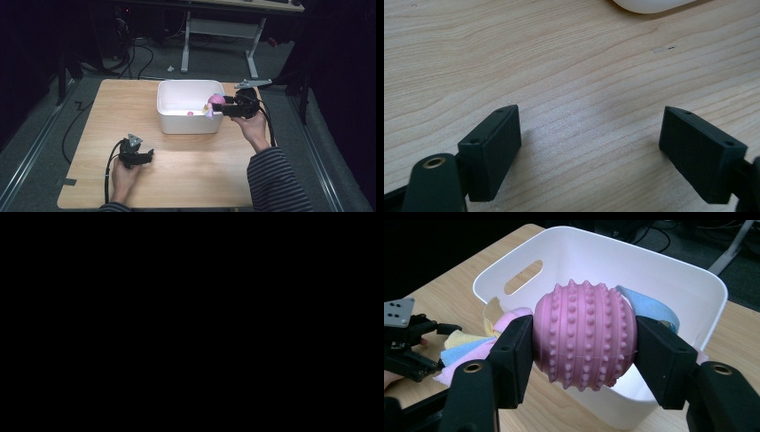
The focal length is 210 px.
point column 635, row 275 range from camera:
29.7 cm
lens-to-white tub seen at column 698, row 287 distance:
24.3 cm
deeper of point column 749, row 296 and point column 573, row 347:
point column 749, row 296
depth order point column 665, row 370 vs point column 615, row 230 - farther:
point column 615, row 230
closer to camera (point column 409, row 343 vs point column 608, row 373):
point column 608, row 373
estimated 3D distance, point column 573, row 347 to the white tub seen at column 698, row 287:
22.1 cm
